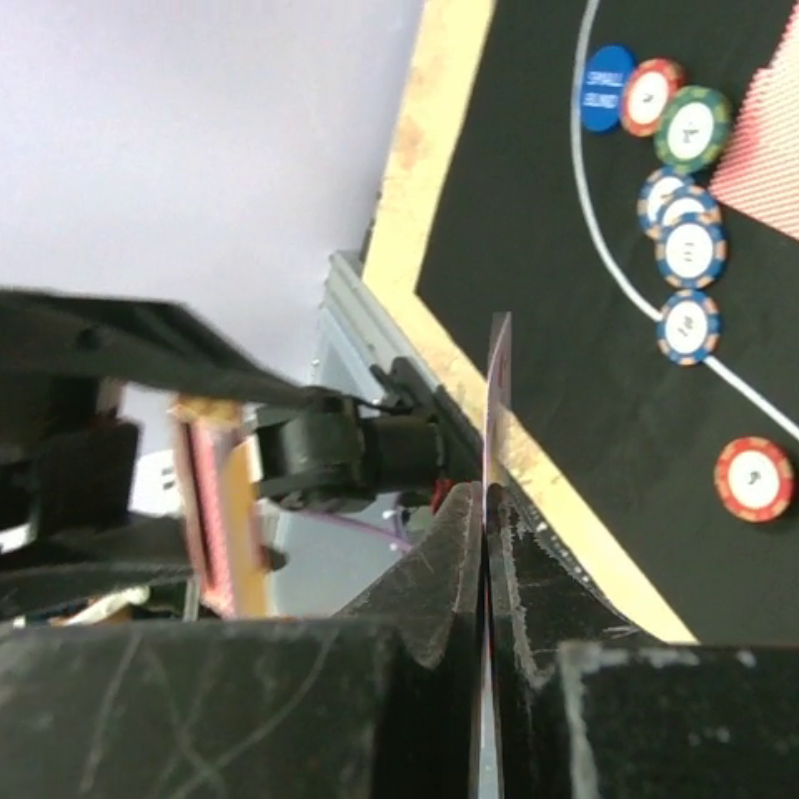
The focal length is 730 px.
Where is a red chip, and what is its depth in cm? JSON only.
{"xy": [751, 466], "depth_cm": 34.2}
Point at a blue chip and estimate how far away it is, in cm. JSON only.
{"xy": [610, 70], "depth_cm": 42.2}
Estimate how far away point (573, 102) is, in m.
0.456
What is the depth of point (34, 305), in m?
0.231
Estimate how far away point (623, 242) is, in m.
0.424
